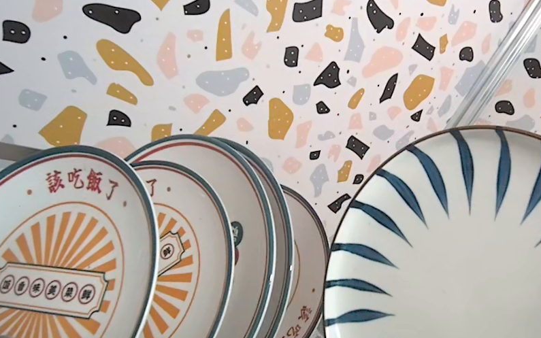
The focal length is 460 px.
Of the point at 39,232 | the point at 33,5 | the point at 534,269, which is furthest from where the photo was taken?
the point at 33,5

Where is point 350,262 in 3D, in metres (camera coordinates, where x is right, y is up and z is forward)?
(0.053, -0.057, 0.288)

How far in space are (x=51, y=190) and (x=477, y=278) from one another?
28.5 centimetres

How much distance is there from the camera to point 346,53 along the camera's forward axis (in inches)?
26.11

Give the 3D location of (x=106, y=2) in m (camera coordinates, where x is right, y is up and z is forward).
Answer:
(-0.155, 0.156, 0.523)

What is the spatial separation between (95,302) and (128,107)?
0.321 metres

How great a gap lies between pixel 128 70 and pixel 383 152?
0.426 metres

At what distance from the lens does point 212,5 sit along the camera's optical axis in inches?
22.12

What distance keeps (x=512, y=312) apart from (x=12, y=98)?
51.0 cm

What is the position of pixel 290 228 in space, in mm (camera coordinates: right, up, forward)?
(17, -41, 333)

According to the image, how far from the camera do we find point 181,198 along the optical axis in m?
0.366

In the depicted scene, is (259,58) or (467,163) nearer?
(467,163)

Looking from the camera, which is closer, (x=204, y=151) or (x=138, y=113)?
(x=204, y=151)

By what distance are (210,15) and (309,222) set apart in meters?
0.271

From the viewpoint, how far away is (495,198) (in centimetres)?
24.3

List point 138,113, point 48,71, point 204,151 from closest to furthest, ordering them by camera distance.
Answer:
point 204,151 < point 48,71 < point 138,113

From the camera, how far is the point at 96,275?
30.8cm

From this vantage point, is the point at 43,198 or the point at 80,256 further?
the point at 43,198

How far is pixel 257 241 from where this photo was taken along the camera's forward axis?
332 millimetres

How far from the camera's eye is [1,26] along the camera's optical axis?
0.503m

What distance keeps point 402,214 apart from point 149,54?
15.15 inches

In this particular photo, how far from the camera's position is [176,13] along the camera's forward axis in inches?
21.78

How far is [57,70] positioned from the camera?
53.9 cm
